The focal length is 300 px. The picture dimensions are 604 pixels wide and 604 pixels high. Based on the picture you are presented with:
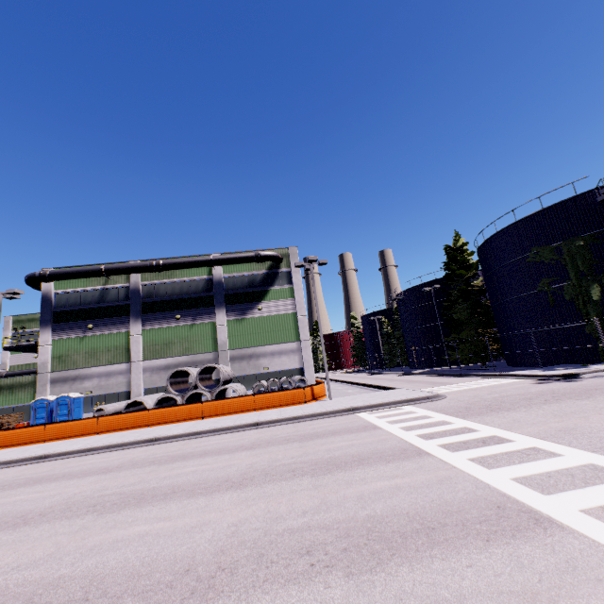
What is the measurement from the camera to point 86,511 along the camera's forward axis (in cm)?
729

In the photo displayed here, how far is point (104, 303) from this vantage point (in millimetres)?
29297

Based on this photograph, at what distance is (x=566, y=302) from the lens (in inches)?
894

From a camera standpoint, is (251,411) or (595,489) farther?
(251,411)

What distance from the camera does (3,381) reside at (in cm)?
2705

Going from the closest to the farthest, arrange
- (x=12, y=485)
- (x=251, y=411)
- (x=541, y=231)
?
1. (x=12, y=485)
2. (x=251, y=411)
3. (x=541, y=231)

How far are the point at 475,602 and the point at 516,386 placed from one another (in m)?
17.6

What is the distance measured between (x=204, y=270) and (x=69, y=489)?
23663 mm

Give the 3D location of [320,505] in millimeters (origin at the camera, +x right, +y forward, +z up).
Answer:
(362, 5945, -4004)

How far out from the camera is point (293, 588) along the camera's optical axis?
3.80 m

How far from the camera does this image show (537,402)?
12.5m

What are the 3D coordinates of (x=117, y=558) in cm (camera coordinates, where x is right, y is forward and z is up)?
(-307, 503, -427)

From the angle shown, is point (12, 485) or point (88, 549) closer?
point (88, 549)

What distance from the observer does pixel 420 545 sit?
14.2 feet

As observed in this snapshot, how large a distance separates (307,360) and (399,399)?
1412 cm

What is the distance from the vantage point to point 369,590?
360 centimetres

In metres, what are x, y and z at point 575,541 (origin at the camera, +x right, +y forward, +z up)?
(3.59, 3.97, -3.14)

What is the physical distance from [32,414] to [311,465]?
92.9 feet

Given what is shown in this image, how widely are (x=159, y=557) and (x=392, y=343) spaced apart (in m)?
60.2

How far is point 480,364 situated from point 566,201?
20.8 metres

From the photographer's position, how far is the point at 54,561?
5211mm

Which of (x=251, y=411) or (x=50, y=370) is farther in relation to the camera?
(x=50, y=370)

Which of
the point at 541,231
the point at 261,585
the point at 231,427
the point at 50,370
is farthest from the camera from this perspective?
the point at 50,370
